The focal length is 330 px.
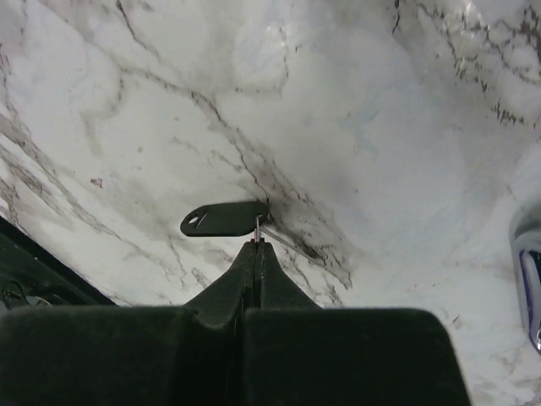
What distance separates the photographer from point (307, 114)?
0.413 ft

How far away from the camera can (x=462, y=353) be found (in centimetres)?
21.6

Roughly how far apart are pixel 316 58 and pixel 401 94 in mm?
32

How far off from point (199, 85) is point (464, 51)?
9.1 cm

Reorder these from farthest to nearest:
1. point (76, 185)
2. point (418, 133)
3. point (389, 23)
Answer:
point (76, 185) → point (418, 133) → point (389, 23)

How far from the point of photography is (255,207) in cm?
16.4

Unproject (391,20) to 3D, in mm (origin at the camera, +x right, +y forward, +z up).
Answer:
(36, 99, 55)

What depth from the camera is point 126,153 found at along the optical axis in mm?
161

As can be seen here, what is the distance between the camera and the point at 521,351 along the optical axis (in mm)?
200

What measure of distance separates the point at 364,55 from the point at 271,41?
3.1cm

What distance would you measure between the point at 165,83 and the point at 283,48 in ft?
0.164

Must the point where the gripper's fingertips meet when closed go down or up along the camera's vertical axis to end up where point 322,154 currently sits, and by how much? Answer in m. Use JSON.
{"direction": "up", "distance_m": 0.040}

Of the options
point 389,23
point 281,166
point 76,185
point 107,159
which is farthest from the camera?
point 76,185

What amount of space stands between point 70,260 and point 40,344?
258 millimetres

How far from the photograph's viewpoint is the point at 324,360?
0.101 ft

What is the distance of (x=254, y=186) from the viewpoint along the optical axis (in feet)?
0.515

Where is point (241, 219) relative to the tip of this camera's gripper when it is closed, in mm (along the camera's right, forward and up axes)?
(-10, 17, 12)

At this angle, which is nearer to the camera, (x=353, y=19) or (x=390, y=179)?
(x=353, y=19)

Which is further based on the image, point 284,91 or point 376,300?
point 376,300

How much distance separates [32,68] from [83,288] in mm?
202

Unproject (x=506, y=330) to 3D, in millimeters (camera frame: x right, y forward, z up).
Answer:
(134, 189, -72)

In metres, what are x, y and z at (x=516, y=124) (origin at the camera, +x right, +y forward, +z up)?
(0.082, 0.111, 0.027)

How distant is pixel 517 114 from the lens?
0.356 ft

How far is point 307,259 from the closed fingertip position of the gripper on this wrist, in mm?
46

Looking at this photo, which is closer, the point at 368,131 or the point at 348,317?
the point at 348,317

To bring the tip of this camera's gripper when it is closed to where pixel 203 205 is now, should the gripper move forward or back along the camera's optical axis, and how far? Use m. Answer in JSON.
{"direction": "forward", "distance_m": 0.025}

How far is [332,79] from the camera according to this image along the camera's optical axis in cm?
11.5
